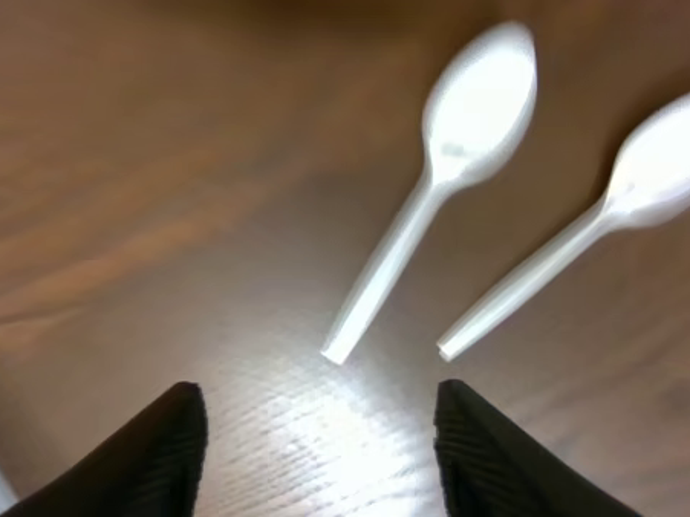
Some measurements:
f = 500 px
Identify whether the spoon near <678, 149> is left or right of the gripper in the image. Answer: right
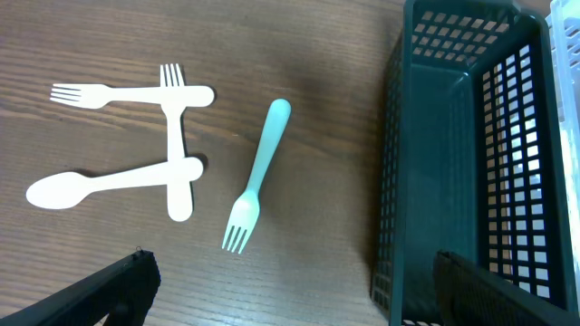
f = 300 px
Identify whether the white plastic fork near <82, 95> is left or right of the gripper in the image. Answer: left
